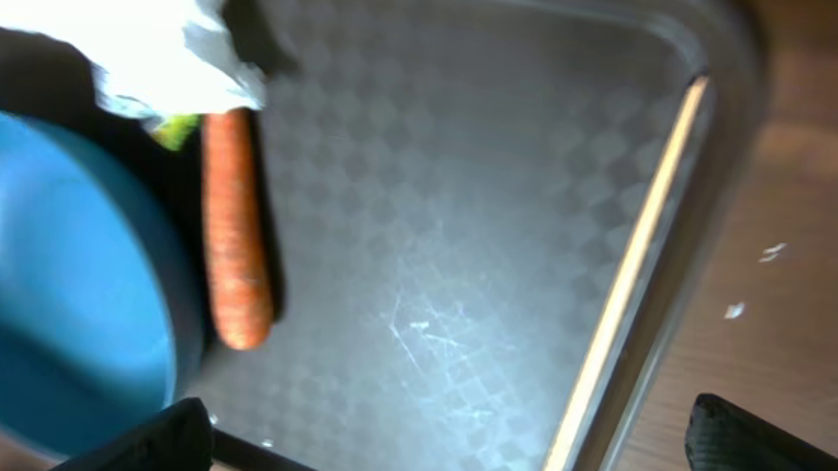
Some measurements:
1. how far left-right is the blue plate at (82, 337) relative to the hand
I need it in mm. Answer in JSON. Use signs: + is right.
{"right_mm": -233}
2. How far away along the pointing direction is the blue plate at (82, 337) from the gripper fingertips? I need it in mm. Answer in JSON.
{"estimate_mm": 193}
